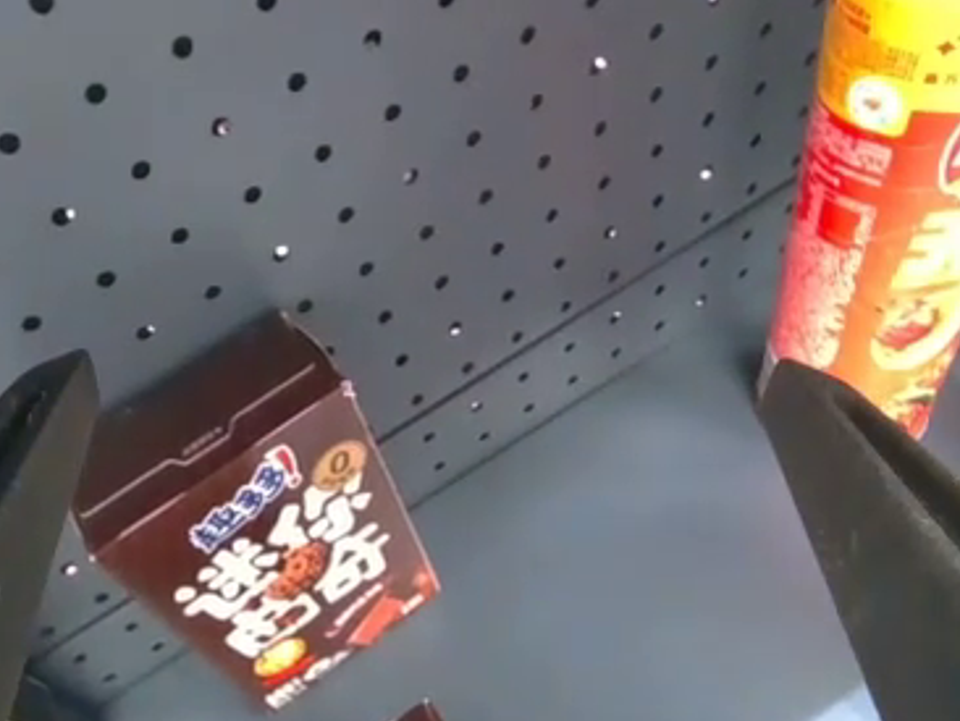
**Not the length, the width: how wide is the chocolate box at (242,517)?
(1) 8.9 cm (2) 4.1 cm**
(1)

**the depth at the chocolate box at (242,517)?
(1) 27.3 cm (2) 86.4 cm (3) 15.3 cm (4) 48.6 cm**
(1)

